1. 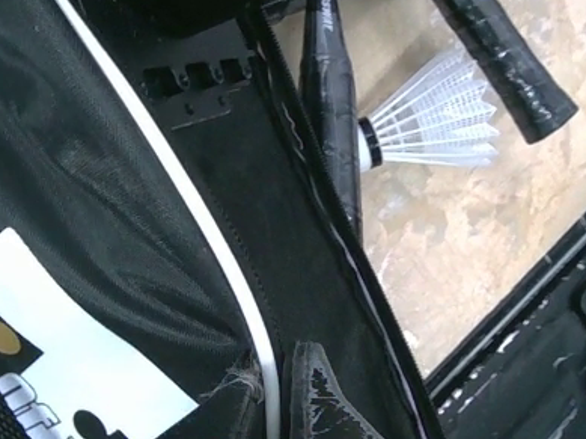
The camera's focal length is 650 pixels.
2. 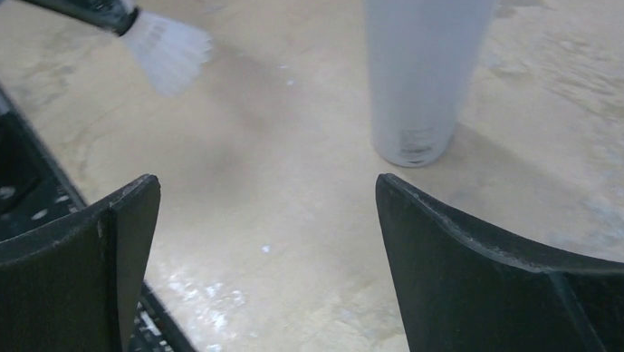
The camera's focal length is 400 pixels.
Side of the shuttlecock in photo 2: left.
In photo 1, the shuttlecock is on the right.
